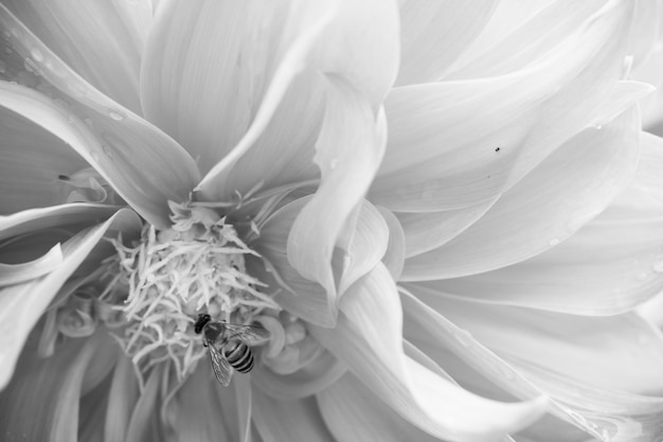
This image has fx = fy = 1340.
the flower petal at (542, 204) depth value ... 229mm.
